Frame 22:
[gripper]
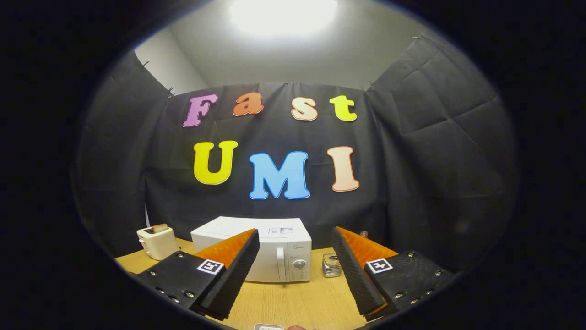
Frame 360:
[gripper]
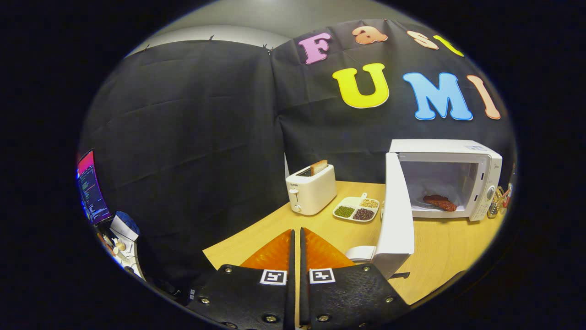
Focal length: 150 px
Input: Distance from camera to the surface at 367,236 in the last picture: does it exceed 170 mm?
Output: yes
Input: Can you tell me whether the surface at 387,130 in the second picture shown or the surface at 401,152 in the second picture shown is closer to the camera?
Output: surface at 401,152 in the second picture shown
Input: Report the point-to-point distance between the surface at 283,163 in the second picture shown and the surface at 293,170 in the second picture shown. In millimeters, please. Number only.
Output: 106
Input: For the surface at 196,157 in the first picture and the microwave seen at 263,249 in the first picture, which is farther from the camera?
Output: surface at 196,157 in the first picture
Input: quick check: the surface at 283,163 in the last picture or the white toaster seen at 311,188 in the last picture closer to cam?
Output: white toaster seen at 311,188 in the last picture
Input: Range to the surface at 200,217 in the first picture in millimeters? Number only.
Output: 723
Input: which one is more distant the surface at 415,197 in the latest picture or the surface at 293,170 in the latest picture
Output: surface at 293,170 in the latest picture
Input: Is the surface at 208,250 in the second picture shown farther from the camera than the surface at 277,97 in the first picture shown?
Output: no
